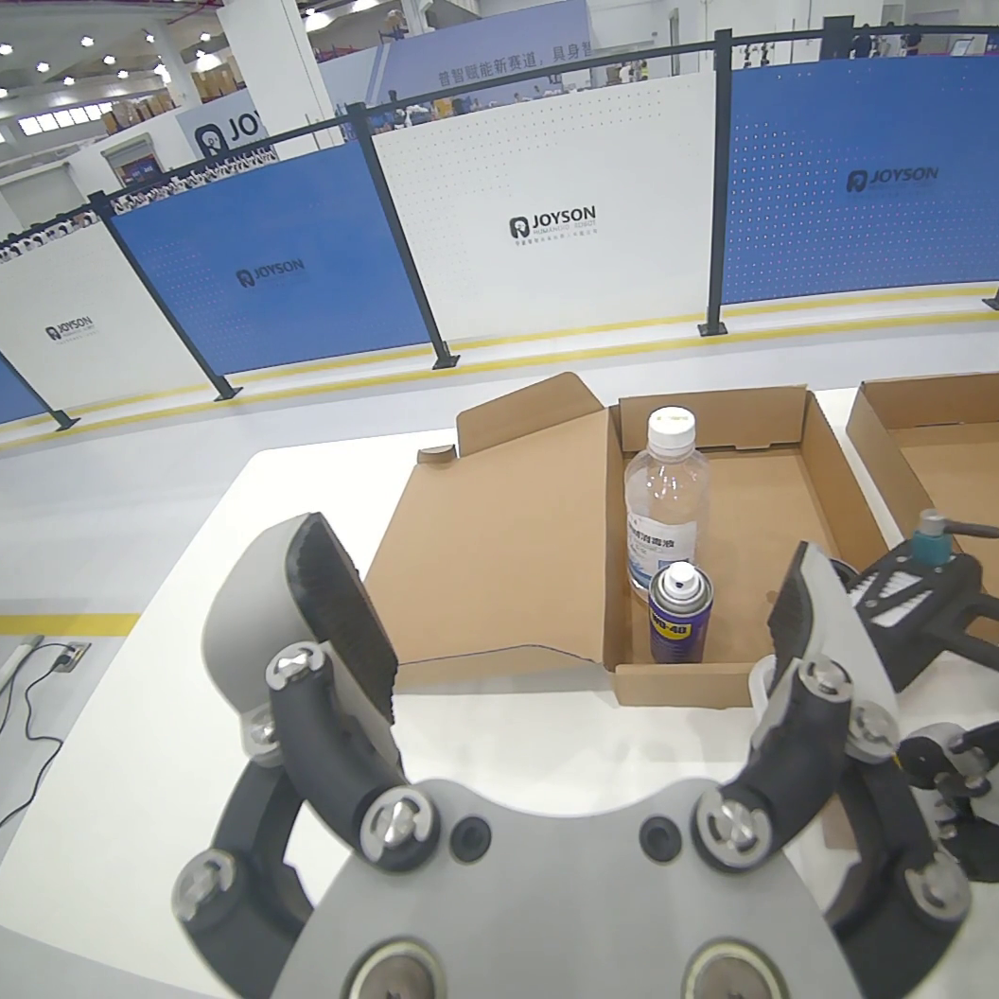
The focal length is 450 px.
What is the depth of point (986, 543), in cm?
39.4
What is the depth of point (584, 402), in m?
0.515
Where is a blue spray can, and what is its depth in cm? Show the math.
Position in the image: (681, 617)
Edges: (649, 613), (710, 613)
Size in the image = 710 - 649 = 61 px
Real size ≈ 4.1 cm
Distance = focal length · real size / size in the image = 450 · 4.1 / 61 = 30.2 cm
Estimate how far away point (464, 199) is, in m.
2.009
